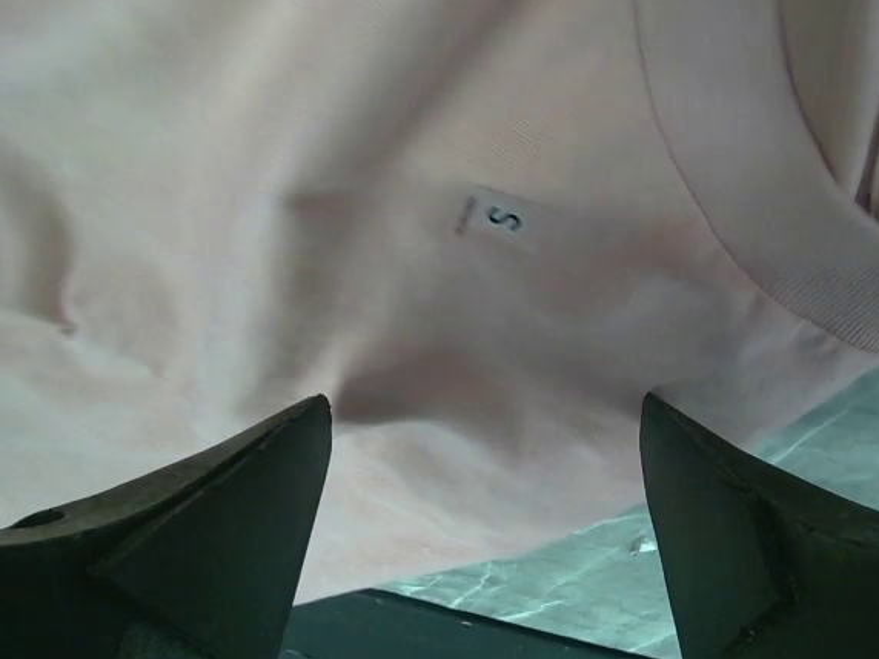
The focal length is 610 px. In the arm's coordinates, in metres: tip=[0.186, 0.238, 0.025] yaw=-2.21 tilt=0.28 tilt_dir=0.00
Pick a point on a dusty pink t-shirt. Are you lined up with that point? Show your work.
Dusty pink t-shirt: at (483, 209)
Spot straight below the gripper: (493, 374)
Offset right in the picture ≈ -0.001 m
Offset up in the picture ≈ 0.048 m
Picture right, in the arm's axes = (cos(yaw), sin(yaw)) = (cos(-2.21), sin(-2.21)) = (-0.597, -0.803)
Picture up, in the arm's axes = (-sin(yaw), cos(yaw)) = (0.803, -0.597)
Move = offset right * picture right + offset up * picture up = -0.001 * (-0.597, -0.803) + 0.048 * (0.803, -0.597) = (0.039, -0.028) m
New position = tip + move = (0.186, 0.238) + (0.039, -0.028) = (0.225, 0.210) m
Length of the move = sqrt(0.039^2 + (-0.028)^2) = 0.048 m
Lined up (within 0.02 m)? 0.048 >= 0.02, so no
